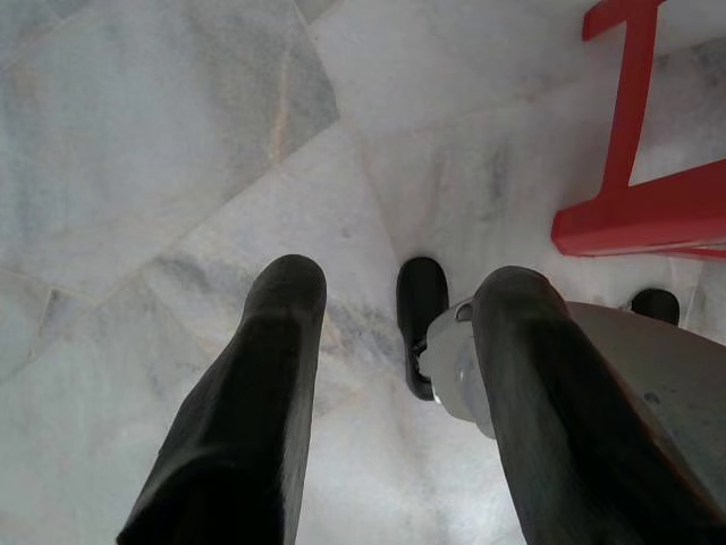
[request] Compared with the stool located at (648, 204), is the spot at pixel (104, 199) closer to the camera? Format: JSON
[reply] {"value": false}
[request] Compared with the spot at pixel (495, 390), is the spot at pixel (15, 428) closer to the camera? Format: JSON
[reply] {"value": false}
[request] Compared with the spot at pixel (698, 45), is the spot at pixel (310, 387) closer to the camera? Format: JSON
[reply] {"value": true}
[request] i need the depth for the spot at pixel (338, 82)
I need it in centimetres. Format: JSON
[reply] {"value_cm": 62}
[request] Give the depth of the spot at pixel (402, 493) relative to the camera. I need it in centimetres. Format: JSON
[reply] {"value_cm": 66}
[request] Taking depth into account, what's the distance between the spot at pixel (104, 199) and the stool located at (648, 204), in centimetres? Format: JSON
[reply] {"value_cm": 67}
